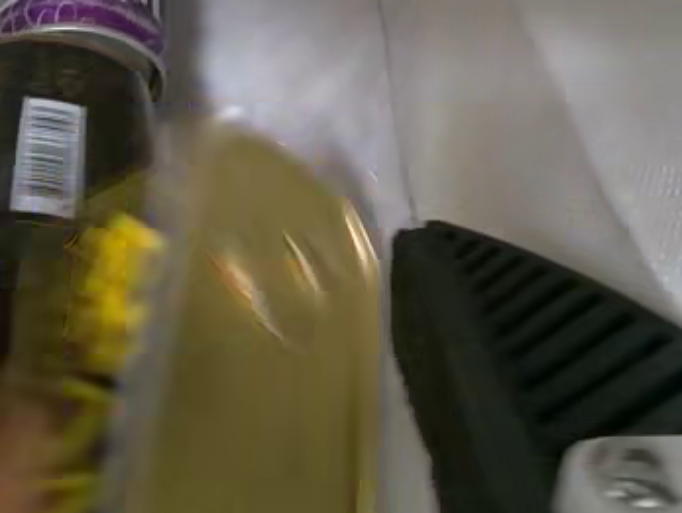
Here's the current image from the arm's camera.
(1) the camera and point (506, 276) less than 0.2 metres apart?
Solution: yes
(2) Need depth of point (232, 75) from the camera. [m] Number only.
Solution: 0.26
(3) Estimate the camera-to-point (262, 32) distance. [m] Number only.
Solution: 0.27
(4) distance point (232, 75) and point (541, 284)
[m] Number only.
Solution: 0.18
